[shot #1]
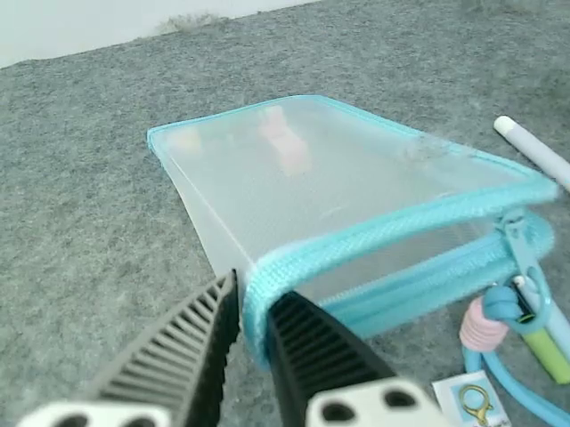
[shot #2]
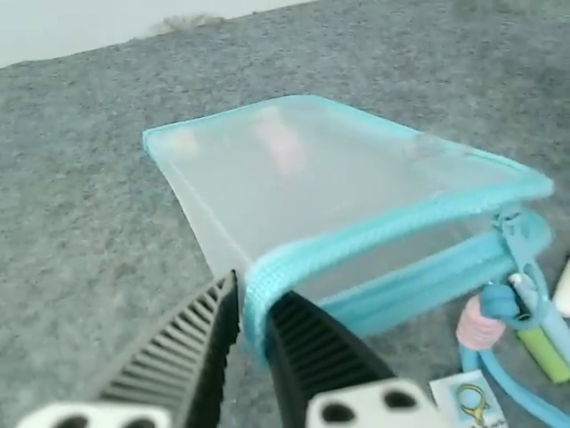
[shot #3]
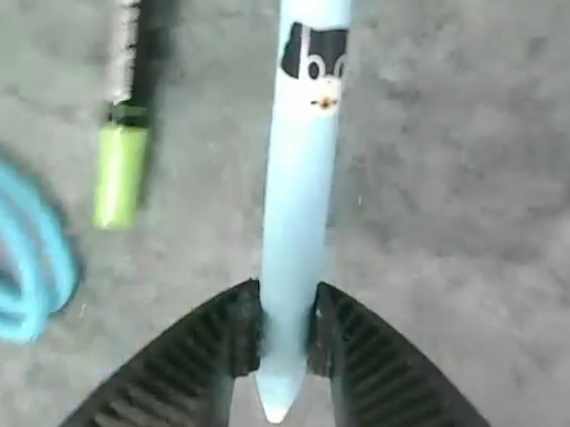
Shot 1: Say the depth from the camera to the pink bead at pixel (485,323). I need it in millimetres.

Estimated at 167 millimeters.

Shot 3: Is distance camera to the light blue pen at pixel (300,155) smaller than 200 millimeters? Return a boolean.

true

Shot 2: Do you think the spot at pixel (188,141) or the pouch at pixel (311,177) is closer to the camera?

The pouch at pixel (311,177) is in front.

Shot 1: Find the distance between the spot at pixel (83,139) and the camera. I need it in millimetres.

About 308 millimeters.

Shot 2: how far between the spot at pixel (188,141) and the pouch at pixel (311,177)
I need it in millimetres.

94 millimeters or so.

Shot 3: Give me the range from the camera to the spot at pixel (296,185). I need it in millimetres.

108 millimeters or so.

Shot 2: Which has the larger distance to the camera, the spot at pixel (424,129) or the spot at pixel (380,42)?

The more distant is the spot at pixel (380,42).

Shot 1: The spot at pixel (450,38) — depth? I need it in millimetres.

361 millimeters from the camera.

